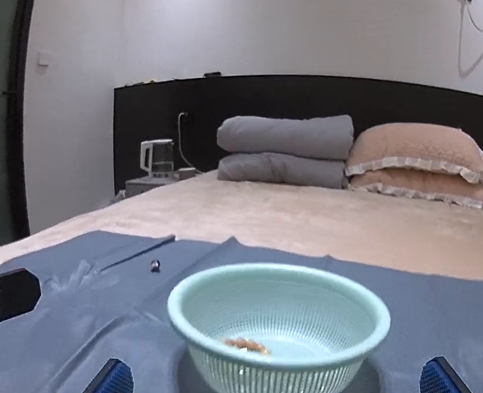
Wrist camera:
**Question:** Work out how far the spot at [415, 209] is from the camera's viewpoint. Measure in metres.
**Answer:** approx. 1.183m

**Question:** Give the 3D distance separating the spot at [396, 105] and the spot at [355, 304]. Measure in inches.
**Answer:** approx. 68.1in

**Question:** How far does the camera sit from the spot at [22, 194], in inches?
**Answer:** approx. 68.9in

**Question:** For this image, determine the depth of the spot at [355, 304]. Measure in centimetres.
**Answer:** approx. 35.0cm

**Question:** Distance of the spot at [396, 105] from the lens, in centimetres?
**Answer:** approx. 179.4cm

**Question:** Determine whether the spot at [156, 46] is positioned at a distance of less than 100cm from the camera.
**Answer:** no

